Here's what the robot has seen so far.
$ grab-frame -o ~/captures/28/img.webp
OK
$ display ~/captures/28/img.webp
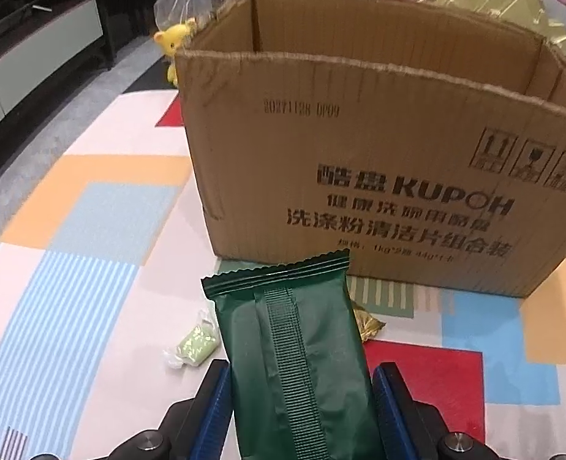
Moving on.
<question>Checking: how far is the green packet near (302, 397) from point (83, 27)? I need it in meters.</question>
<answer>1.705 metres</answer>
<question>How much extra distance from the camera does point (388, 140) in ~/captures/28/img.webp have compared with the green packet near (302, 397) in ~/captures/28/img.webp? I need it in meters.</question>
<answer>0.053 metres</answer>
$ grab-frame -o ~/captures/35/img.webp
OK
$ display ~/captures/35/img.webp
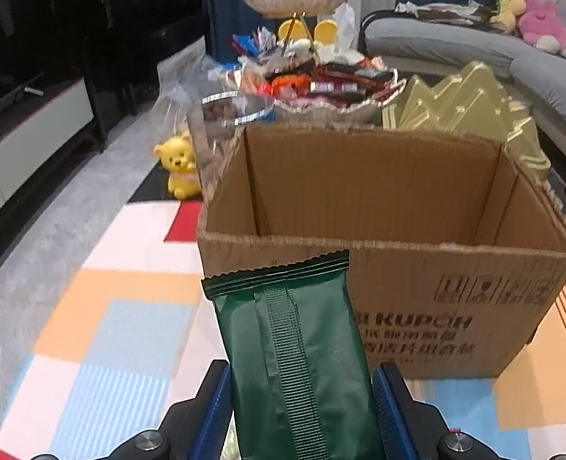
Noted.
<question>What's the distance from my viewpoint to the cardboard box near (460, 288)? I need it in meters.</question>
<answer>0.199 metres</answer>
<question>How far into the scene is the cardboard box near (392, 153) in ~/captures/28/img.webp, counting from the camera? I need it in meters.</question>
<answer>0.165 metres</answer>
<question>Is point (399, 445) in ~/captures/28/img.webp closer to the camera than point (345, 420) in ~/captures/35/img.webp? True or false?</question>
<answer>true</answer>
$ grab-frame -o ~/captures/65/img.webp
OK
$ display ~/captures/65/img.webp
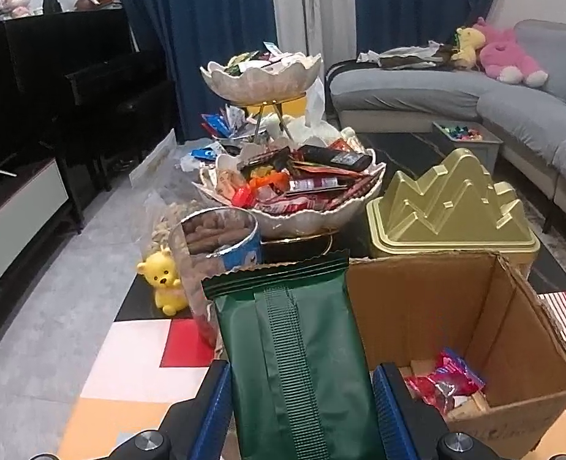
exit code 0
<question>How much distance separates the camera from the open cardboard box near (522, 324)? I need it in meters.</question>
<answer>0.249 metres</answer>
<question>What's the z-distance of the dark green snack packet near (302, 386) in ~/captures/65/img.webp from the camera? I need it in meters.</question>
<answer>0.108 metres</answer>
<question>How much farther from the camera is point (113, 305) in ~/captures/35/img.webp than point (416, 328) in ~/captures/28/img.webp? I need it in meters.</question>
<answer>0.144 metres</answer>
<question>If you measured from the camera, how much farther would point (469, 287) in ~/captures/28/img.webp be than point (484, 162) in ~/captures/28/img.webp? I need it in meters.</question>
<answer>0.079 metres</answer>
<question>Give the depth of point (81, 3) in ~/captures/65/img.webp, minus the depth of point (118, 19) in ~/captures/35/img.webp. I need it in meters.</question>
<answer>0.485 metres</answer>
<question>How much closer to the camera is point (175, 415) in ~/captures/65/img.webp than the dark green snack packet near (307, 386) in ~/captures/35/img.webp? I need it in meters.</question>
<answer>0.023 metres</answer>
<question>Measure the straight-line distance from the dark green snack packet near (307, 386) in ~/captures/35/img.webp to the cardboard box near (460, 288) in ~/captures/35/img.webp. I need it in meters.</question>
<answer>0.133 metres</answer>
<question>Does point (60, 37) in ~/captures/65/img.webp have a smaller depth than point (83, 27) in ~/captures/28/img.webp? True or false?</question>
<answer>false</answer>
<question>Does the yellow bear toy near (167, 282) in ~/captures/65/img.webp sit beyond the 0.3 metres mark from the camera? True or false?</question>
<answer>true</answer>
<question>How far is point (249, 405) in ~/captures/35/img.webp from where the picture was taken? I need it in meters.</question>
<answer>0.107 metres</answer>
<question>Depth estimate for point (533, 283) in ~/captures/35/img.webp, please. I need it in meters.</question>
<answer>0.189 metres</answer>
